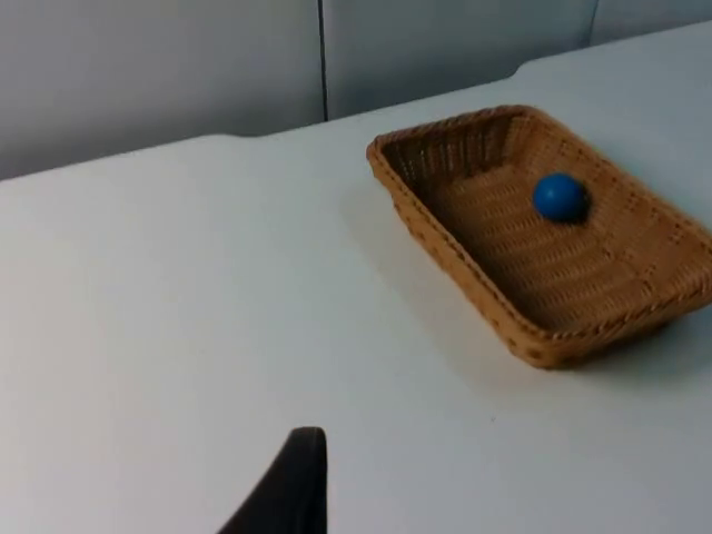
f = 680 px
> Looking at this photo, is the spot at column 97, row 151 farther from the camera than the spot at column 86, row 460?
Yes
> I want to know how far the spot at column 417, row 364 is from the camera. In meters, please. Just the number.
0.529
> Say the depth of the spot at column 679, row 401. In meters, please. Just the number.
0.500
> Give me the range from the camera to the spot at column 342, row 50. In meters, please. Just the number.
0.822
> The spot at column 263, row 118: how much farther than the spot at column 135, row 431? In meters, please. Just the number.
0.349
